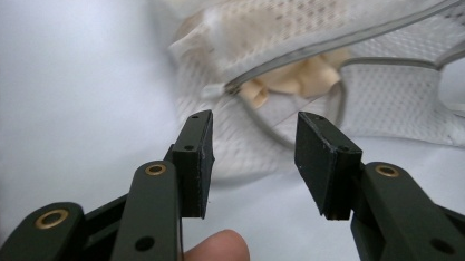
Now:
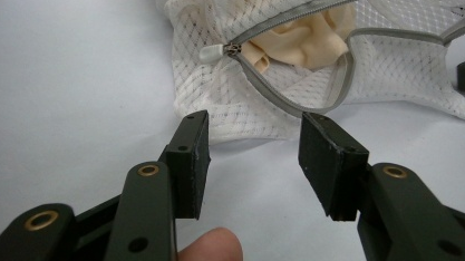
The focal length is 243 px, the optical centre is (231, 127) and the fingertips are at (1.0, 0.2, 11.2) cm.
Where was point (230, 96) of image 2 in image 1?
[230, 133]
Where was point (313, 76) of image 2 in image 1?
[309, 107]
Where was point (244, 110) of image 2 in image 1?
[243, 147]
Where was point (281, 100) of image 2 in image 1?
[278, 135]
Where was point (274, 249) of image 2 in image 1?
out of view
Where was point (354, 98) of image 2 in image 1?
[347, 130]
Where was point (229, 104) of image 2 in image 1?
[229, 140]
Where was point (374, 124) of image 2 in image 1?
[368, 154]
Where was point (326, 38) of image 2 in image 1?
[319, 69]
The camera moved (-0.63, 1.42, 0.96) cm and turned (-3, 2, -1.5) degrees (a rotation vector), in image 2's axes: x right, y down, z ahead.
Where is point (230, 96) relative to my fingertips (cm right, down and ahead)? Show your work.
In image 1: (230, 133)
Lens distortion: small
With the camera's turn undone = (230, 133) rotated by (3, -2, 1.5) degrees = (222, 120)
Shift in y = 120 - 96 = 24 px
Pixels from centre = 120 - 127 = -7 px
Depth = (focal length · move down - pixels from centre · move ahead) / shift = (243 · 1.42 - (-7) · 0.96) / 24 = (345.06 - (-6.72)) / 24 = 351.78 / 24 = 14.7 cm
Right of the camera = (x - centre x) · depth / focal length = (230 - 231) · 14.7 / 243 = -0.1 cm
Down from the camera = (y - centre y) · depth / focal length = (96 - 127) · 14.7 / 243 = -1.9 cm
From the fingertips = (right, down, depth) - fingertips = (-0.1, -1.9, 14.7) - (1.0, 0.2, 11.2) = (-1.1, -2.1, 3.5) cm
Is that point where the fingertips would close? no
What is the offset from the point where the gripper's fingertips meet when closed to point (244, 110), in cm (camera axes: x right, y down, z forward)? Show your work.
In image 1: (243, 147)
Lens distortion: small
With the camera's turn undone = (243, 147) rotated by (3, -2, 1.5) degrees = (234, 134)
Shift in y = 134 - 110 = 24 px
Pixels from centre = 134 - 127 = 7 px
Depth = (focal length · move down - pixels from centre · move ahead) / shift = (243 · 1.42 - 7 · 0.96) / 24 = (345.06 - 6.72) / 24 = 338.34 / 24 = 14.1 cm
Right of the camera = (x - centre x) · depth / focal length = (244 - 231) · 14.1 / 243 = 0.8 cm
Down from the camera = (y - centre y) · depth / focal length = (110 - 127) · 14.1 / 243 = -1.0 cm
From the fingertips = (right, down, depth) - fingertips = (0.8, -1.0, 14.1) - (1.0, 0.2, 11.2) = (-0.2, -1.2, 2.9) cm
Is that point where the fingertips would close? no
